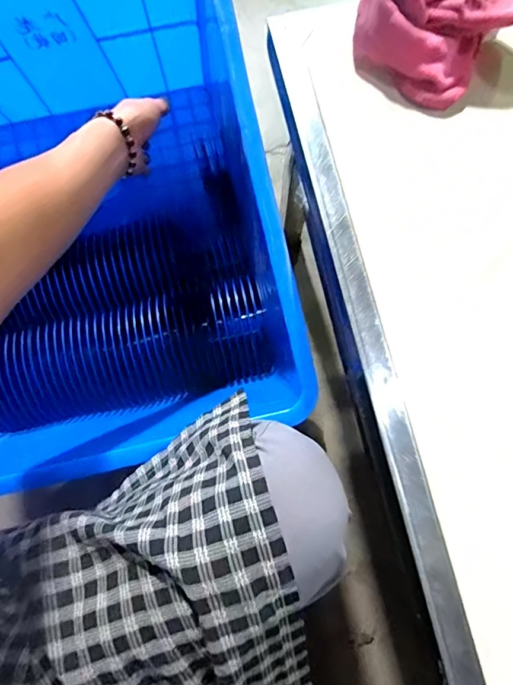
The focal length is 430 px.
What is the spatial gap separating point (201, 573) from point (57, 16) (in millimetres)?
694

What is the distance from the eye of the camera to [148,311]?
0.654 metres

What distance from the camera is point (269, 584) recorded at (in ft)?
0.904

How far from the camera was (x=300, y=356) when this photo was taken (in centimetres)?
43.1

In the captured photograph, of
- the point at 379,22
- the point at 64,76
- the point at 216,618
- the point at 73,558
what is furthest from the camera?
the point at 64,76

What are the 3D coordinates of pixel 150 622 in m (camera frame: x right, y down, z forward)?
(-0.069, 0.181, 0.288)

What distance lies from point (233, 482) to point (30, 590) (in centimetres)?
16.9

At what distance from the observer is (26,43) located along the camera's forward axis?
0.585 metres

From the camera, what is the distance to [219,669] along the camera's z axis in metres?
0.279

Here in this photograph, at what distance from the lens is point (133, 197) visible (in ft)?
2.586

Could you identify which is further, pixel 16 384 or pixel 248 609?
pixel 16 384

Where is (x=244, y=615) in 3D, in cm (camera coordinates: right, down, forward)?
(-0.8, 16.6, 27.4)

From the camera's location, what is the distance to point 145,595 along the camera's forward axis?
11.49 inches

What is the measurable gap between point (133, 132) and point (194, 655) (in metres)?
0.465

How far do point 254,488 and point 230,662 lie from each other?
10.4cm

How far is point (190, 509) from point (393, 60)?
0.409m

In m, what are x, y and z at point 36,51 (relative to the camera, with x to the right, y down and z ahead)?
(-0.329, -0.434, 0.608)

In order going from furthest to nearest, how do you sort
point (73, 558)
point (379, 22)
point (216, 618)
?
point (379, 22)
point (73, 558)
point (216, 618)

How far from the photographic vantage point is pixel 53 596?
312 millimetres

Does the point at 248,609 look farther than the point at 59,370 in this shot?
No

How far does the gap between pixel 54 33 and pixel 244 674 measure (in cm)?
77.1

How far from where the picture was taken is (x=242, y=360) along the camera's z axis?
2.268 ft
